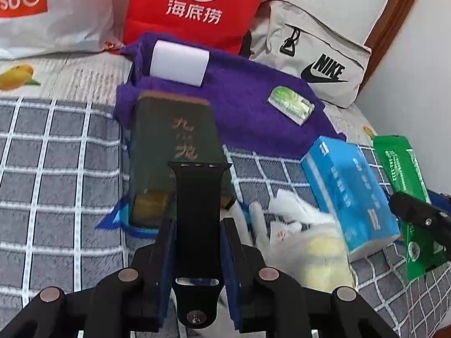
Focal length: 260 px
Between the blue tissue pack @ (x=347, y=192) and the purple towel @ (x=242, y=91), the distance is 24.6 centimetres.
Between the black watch strap @ (x=198, y=188) and the beige pouch @ (x=318, y=58), the distance is 48.7 centimetres.
Between the small green pack @ (x=291, y=104) and the dark green tin @ (x=175, y=142), the distance is 27.2 centimetres.
The overall length of the white block @ (x=177, y=64) works out to 8.1 centimetres.
